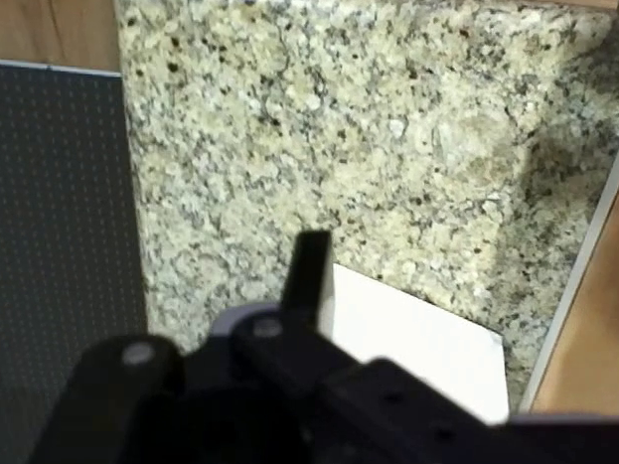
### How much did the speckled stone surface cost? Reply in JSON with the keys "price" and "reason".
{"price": null, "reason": "The photo doesn't show what the stone surface cost."}

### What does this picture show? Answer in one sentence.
A dark gripper, blurry in the foreground, is seen over a speckled stone surface with a flat white object on it, a dark dotted panel to the left and wood at the edges.

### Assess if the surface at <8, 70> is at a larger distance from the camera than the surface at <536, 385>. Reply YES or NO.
YES

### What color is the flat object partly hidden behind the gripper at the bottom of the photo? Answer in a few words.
White

